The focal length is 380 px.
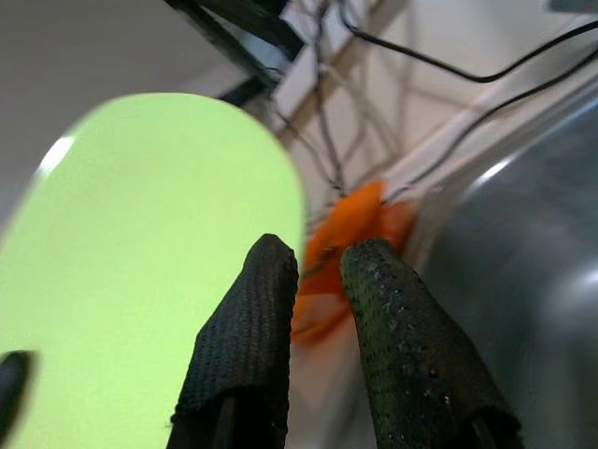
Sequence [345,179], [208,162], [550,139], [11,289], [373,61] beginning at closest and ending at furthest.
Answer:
1. [208,162]
2. [11,289]
3. [550,139]
4. [373,61]
5. [345,179]

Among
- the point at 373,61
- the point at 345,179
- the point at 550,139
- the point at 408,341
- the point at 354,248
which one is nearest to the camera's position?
the point at 408,341

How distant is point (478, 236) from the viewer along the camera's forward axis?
0.378 meters

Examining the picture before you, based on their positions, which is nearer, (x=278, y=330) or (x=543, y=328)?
(x=278, y=330)

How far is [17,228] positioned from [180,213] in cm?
13.7

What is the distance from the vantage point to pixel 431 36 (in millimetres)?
427

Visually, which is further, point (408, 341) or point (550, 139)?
point (550, 139)

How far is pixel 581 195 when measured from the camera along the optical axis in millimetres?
346

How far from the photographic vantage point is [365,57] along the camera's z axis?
0.476m

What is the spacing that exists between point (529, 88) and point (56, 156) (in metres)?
0.449

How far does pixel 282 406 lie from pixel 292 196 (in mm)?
95

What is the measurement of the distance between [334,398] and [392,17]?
1.349 feet

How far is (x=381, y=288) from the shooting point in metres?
0.072

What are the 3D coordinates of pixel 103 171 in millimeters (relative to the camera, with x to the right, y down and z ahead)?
(-123, -30, 234)

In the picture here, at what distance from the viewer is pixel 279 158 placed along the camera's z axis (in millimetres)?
164

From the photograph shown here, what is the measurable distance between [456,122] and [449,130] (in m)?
0.013

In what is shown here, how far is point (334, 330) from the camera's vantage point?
41.0 centimetres

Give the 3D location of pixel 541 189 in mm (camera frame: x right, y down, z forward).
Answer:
(238, -28, 358)

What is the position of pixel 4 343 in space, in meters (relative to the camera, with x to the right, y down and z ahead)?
(-0.170, 0.073, 0.215)

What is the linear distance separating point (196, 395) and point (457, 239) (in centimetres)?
36.6

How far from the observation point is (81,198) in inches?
9.29

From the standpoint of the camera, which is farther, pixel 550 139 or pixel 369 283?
pixel 550 139

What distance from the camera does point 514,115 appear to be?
1.323 feet
